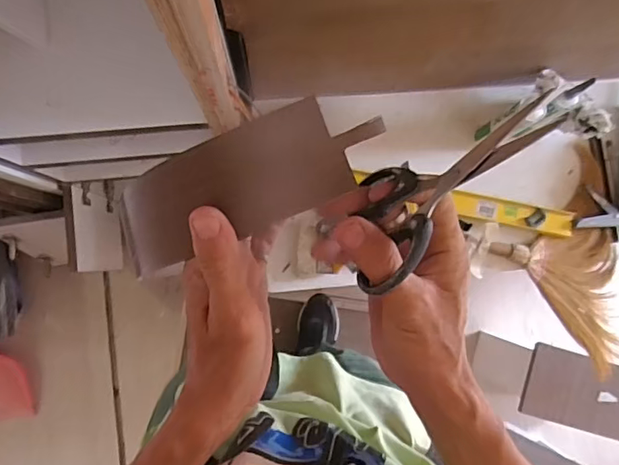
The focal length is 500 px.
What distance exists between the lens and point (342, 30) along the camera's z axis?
3.461ft

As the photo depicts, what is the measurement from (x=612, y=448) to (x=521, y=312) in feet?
1.989

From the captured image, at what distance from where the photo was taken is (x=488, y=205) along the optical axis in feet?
3.503

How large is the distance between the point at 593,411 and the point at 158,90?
1.410m

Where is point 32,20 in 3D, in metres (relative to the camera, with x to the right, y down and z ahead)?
(-0.492, -0.375, 0.893)

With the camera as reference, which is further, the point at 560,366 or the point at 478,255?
the point at 560,366

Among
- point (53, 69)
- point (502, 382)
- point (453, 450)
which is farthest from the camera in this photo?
point (502, 382)

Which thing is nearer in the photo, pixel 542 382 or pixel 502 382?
pixel 542 382

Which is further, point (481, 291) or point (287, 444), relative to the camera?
point (481, 291)

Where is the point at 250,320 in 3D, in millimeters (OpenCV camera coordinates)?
(-31, 46, 262)

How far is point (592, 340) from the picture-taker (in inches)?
42.32

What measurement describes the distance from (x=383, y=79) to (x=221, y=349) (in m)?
0.932

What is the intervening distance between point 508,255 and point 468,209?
0.129 metres

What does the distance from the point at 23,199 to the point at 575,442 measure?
2002 millimetres

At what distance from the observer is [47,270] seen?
1679 millimetres

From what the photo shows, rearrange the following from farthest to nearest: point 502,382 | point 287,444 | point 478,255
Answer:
point 502,382, point 478,255, point 287,444

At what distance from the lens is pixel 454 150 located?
1129mm

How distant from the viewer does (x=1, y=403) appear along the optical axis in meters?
1.746

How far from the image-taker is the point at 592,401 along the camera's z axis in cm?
141.4

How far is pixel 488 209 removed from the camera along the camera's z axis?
106.6 cm

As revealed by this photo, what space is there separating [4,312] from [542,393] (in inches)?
63.85

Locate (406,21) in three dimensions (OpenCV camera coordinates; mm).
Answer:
(195, -423, 1009)

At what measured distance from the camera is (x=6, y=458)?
177.2cm
